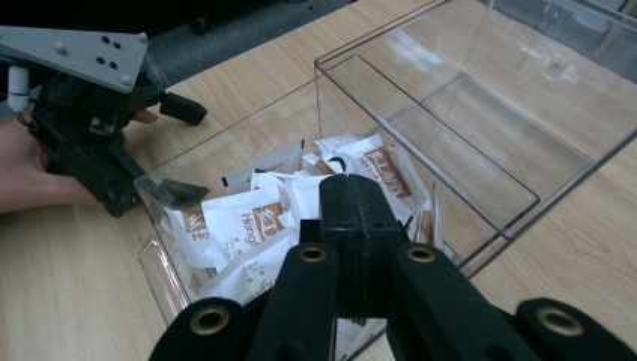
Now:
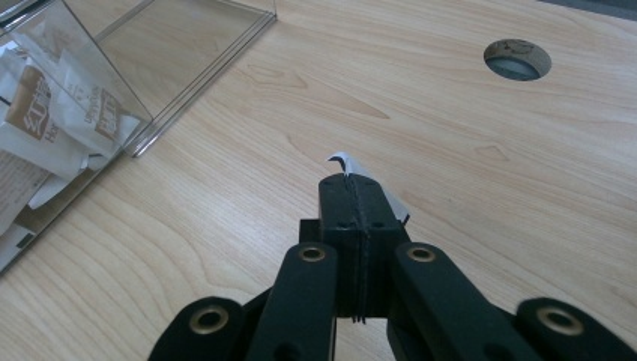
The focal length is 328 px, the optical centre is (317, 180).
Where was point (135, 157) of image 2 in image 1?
hidden
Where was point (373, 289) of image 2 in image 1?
on the gripper
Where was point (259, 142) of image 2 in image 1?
hidden
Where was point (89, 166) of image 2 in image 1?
hidden
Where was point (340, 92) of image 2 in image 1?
out of view
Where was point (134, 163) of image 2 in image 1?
hidden
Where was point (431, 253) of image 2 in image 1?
on the gripper
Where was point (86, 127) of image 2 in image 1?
hidden
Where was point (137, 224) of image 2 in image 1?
out of view
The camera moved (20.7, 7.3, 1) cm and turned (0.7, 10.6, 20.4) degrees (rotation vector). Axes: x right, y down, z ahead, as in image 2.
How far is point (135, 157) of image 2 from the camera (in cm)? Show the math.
In image 1: hidden, so can't triangulate
Depth by eye ~ 24.1 cm
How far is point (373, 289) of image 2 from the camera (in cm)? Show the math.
In image 1: it moves with the camera, so can't triangulate
Depth by eye ~ 8.2 cm
